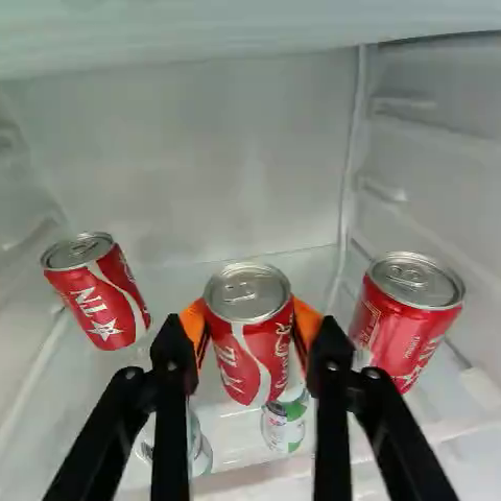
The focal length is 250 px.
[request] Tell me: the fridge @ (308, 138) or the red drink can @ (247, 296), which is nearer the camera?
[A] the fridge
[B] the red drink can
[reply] B
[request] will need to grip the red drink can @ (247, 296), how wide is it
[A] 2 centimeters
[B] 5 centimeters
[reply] B
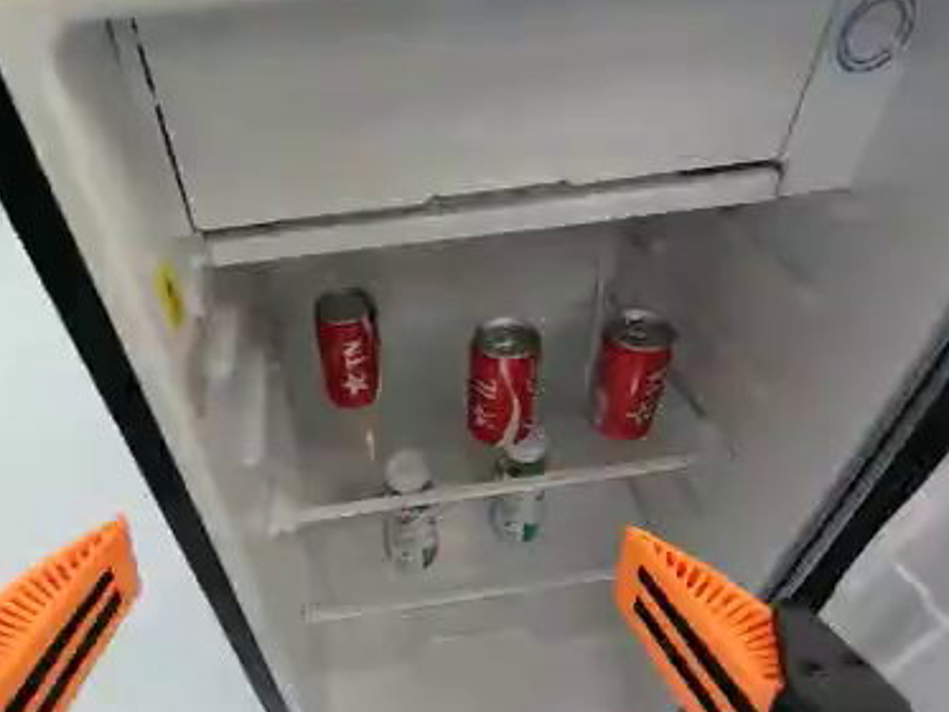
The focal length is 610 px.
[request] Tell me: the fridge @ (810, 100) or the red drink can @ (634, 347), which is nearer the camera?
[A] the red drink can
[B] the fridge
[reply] B
